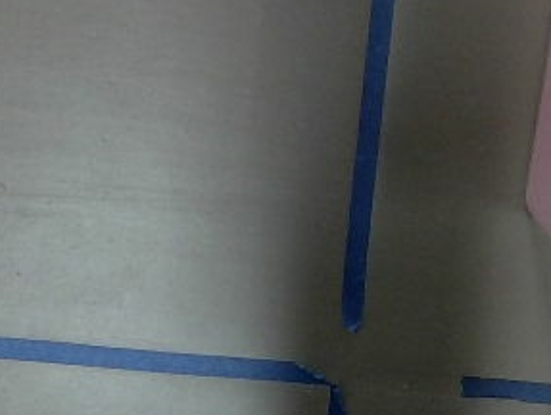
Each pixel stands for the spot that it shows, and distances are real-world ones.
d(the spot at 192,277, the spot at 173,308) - 17 mm
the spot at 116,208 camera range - 407 mm
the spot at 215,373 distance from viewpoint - 417 mm
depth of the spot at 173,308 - 413 mm
